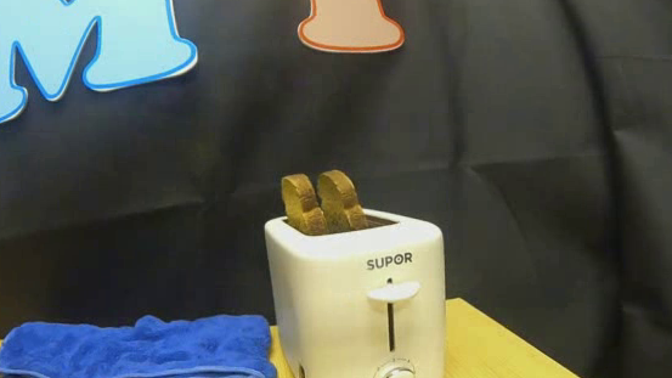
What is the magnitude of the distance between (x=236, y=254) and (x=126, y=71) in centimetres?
31.0

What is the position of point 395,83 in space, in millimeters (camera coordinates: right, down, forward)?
(88, -172, 537)

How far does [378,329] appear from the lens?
262 millimetres

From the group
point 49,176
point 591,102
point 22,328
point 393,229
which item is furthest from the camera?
point 591,102

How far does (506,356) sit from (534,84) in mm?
417

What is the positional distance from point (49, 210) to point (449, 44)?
2.078 ft

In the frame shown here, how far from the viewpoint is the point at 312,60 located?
505 millimetres

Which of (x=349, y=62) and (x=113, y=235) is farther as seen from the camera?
(x=349, y=62)

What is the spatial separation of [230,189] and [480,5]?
0.51m

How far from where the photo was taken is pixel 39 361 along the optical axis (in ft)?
0.97

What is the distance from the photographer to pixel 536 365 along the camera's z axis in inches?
12.08

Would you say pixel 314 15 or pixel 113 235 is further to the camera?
pixel 314 15

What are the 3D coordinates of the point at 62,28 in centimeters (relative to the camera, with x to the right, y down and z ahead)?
(-35.9, -27.8, 40.6)

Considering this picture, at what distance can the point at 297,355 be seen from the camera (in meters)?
0.31

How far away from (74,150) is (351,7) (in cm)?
44.1

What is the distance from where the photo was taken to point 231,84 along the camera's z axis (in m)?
0.47

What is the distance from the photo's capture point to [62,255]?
41.7cm

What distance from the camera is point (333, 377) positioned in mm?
262

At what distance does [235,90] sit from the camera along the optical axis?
47.5 cm

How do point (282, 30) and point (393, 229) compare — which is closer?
point (393, 229)

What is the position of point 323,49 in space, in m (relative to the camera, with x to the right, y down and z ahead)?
(-0.010, -0.219, 0.509)

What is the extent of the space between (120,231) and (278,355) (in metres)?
0.27

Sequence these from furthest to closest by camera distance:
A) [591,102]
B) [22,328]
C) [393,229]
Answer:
[591,102] → [22,328] → [393,229]
